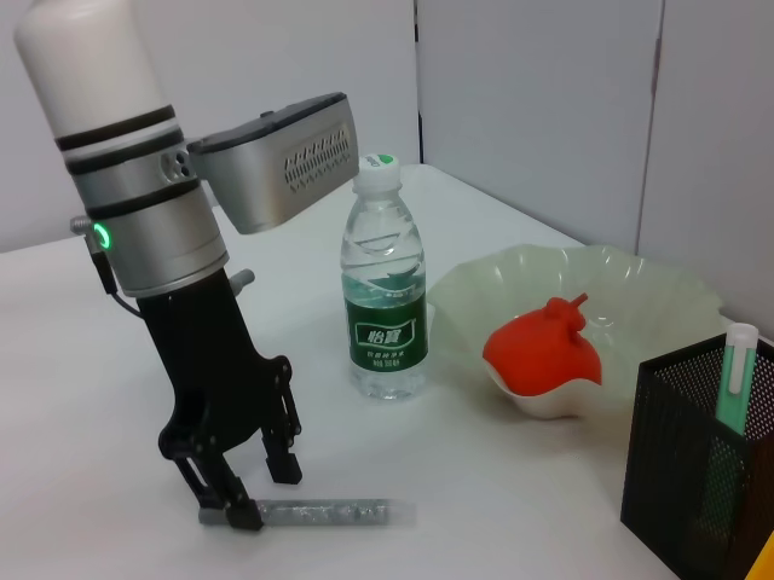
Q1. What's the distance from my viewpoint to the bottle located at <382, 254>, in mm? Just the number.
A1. 489

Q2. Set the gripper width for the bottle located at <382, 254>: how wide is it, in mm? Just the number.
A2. 57

